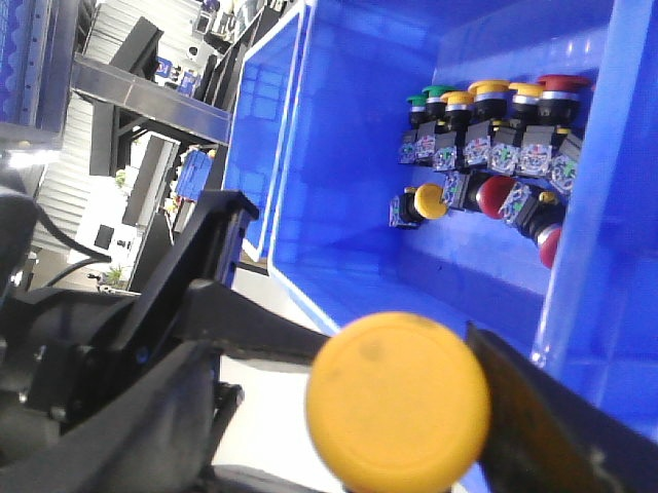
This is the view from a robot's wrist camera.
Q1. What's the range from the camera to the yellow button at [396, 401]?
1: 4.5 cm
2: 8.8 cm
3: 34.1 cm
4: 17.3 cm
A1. 2

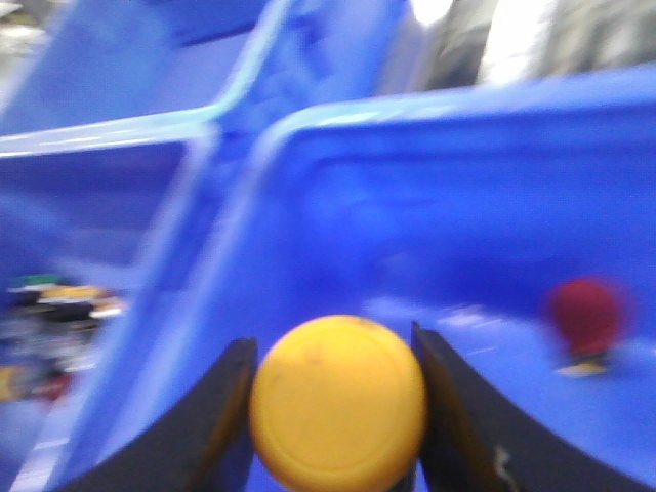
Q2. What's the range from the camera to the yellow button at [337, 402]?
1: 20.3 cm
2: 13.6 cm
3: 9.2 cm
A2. 3

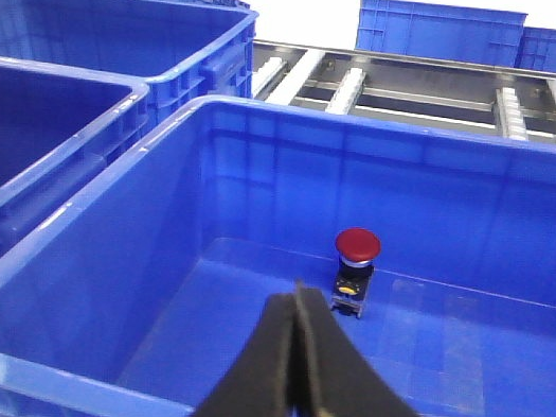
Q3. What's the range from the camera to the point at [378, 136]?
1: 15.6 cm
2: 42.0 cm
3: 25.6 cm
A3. 2

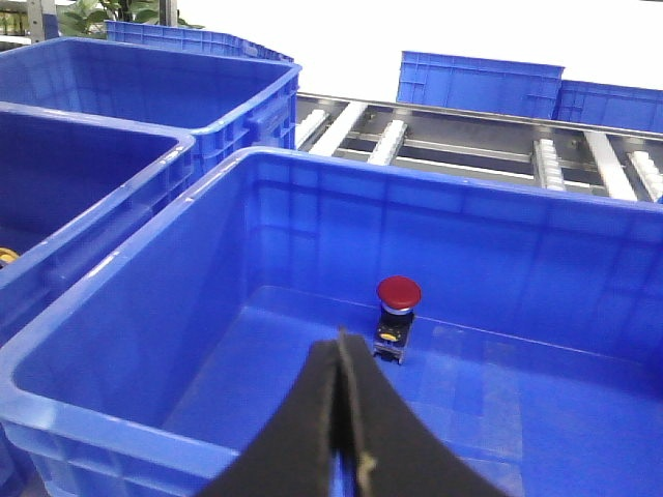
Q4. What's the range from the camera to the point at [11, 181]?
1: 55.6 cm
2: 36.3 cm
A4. 1

